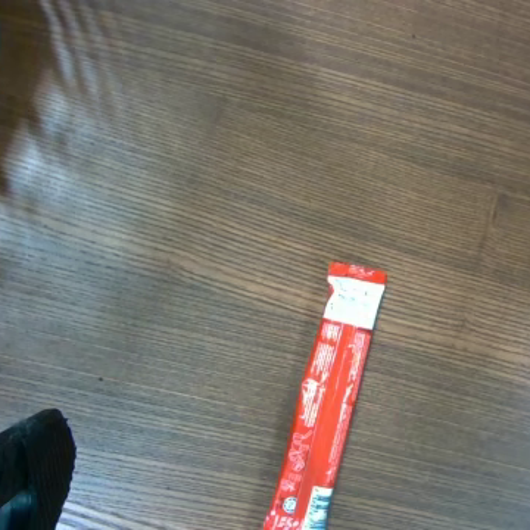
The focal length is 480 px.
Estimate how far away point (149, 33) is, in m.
0.259
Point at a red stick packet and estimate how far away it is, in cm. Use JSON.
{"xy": [358, 281], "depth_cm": 25.4}
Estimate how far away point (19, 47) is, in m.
0.250
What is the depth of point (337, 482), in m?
0.252
